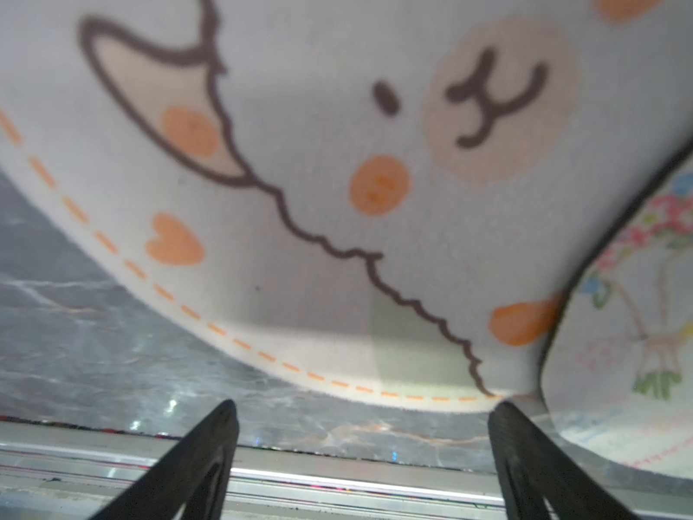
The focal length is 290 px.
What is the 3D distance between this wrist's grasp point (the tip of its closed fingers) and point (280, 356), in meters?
0.03

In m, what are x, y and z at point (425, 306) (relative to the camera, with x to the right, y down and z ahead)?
(0.019, 0.010, 0.069)

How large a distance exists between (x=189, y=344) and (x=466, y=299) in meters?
0.08

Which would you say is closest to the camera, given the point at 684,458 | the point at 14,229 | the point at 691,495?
the point at 14,229

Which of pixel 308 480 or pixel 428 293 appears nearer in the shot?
pixel 428 293

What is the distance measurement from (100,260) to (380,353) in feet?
0.24

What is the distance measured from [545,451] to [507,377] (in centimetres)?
1.8

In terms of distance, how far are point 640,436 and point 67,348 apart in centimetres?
18.7

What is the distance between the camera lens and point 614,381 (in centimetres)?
7.6

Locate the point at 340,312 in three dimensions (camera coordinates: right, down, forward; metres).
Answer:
(-0.001, 0.012, 0.074)

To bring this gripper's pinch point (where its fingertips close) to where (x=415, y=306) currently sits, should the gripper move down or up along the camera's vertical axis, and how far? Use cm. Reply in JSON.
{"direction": "up", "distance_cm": 3.9}

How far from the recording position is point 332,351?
0.274 feet

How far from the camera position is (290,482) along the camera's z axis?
0.16 metres

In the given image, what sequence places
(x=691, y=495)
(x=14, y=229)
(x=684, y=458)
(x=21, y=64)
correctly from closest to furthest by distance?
(x=21, y=64)
(x=14, y=229)
(x=684, y=458)
(x=691, y=495)

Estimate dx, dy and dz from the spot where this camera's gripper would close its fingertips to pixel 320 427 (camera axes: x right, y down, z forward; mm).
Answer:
(-15, 10, 17)

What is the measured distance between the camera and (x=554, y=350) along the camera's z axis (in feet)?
0.24

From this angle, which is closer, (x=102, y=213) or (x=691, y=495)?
(x=102, y=213)

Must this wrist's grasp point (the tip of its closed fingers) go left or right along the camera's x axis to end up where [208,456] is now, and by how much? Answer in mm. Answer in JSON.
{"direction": "left", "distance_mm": 44}

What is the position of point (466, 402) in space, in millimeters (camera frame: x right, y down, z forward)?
(39, 43, 92)

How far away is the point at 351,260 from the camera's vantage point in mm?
64

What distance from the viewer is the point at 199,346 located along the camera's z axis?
8.9 centimetres

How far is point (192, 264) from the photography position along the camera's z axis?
0.07m

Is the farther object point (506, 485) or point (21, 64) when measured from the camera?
point (506, 485)

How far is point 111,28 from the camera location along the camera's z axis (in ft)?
0.15

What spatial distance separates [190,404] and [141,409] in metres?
0.02

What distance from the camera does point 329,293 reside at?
0.07m

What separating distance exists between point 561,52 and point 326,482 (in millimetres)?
188
